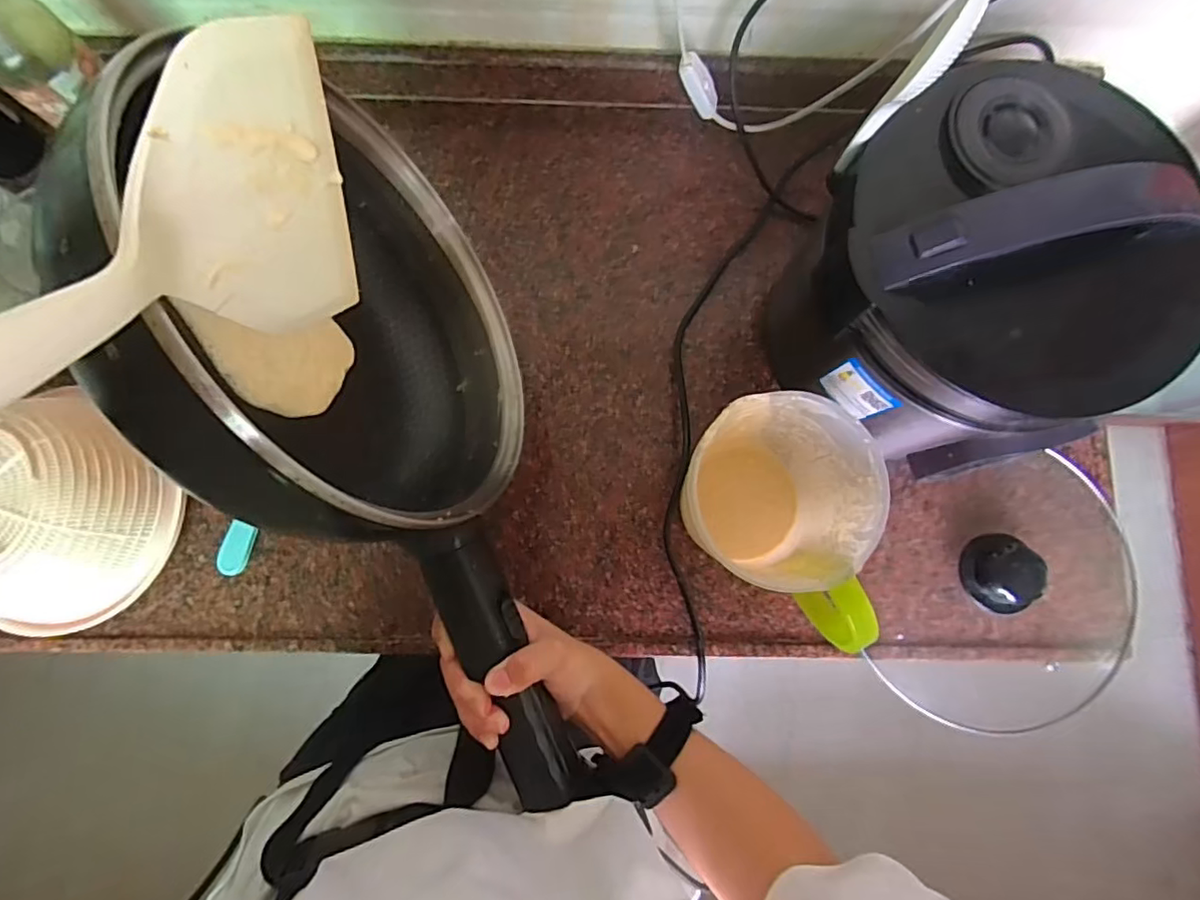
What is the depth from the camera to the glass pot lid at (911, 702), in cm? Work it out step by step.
Edges: (1104, 493), (907, 708)
True size across the view ≈ 25.1 cm
Size in the image = √((1104 − 907)² + (708 − 493)²) = 292 px
Focal length ≈ 590 px
Depth = focal length × true size / size in the image = 590 × 25.1 / 292 = 50.7 cm
